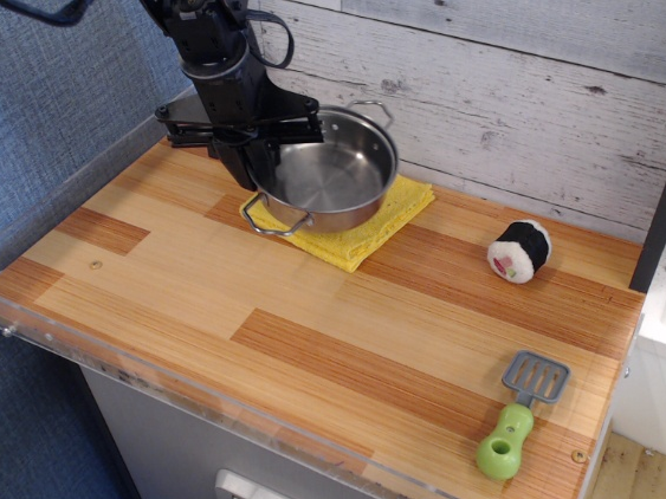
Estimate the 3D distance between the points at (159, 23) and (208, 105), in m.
0.06
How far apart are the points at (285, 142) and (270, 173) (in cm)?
2.5
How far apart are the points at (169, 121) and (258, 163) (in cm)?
6.0
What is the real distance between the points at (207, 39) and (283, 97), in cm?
6.9
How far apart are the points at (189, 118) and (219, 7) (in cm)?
8.6
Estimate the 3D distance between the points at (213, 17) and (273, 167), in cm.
11.5
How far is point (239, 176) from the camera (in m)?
0.48
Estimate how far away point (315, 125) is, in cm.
44.8
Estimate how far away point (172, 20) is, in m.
0.37
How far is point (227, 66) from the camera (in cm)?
39.5
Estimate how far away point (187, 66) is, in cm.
39.9
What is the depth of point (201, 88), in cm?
41.3
